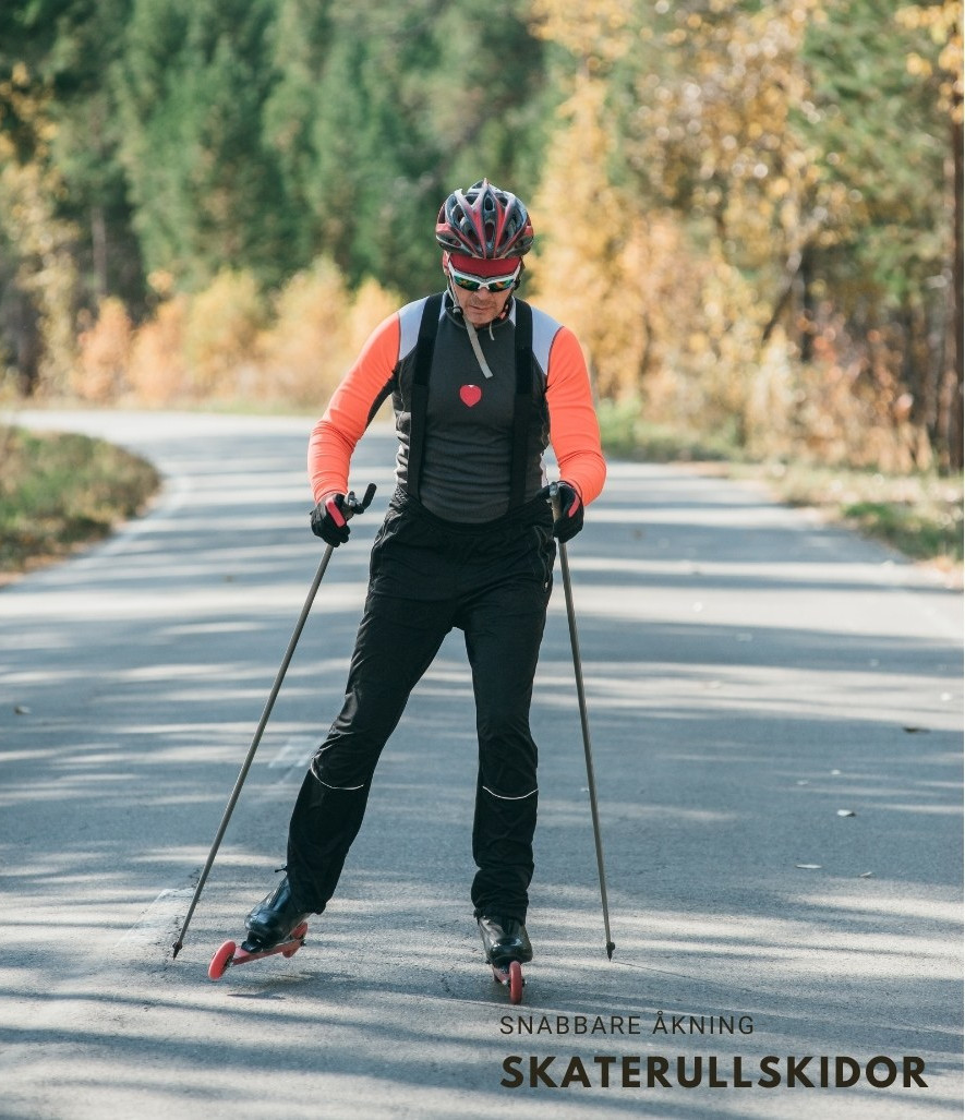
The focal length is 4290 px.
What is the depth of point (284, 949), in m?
11.41
